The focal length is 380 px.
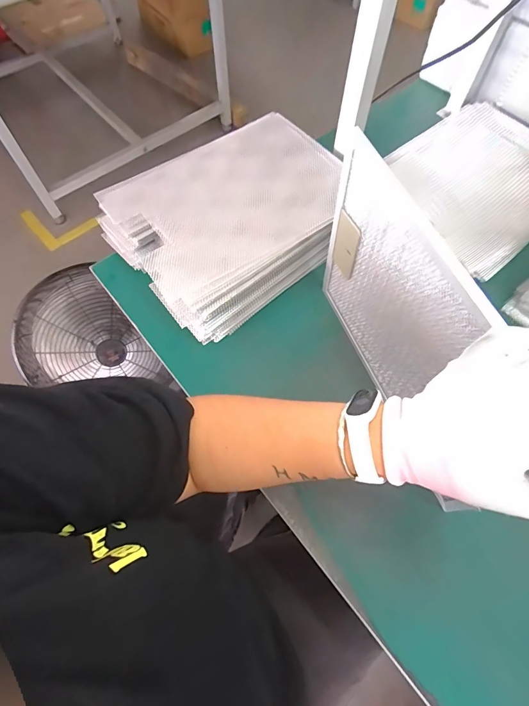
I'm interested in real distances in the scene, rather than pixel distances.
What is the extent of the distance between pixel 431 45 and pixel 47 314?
1.031 meters

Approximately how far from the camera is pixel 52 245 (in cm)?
158.1

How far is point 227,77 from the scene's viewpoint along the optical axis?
5.416ft

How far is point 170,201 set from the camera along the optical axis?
575 millimetres

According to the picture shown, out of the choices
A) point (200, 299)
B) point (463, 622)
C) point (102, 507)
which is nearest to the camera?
point (102, 507)

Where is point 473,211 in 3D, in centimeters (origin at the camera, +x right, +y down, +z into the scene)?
(34.3, -23.1, 61.5)

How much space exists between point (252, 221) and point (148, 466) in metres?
0.375

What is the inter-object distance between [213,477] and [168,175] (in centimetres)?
47.8

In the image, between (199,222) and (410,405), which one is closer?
(410,405)

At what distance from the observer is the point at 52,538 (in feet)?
0.756

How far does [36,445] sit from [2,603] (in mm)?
86

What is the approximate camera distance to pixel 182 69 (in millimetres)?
2092

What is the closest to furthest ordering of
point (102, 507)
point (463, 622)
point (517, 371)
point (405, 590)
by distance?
point (517, 371) → point (102, 507) → point (463, 622) → point (405, 590)

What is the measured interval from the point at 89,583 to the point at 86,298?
2.909 ft

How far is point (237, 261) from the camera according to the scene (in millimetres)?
513

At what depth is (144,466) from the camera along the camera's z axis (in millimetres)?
300

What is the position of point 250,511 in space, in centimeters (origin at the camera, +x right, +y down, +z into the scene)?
(-4.1, 47.0, 111.4)

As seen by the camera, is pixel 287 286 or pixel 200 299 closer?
pixel 200 299

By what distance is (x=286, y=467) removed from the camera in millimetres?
322

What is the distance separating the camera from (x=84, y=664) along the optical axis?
0.198 metres

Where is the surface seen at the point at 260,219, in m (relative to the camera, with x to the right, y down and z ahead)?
(-0.006, -0.192, 0.539)

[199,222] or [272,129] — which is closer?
[199,222]

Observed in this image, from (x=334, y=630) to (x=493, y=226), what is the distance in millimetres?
658
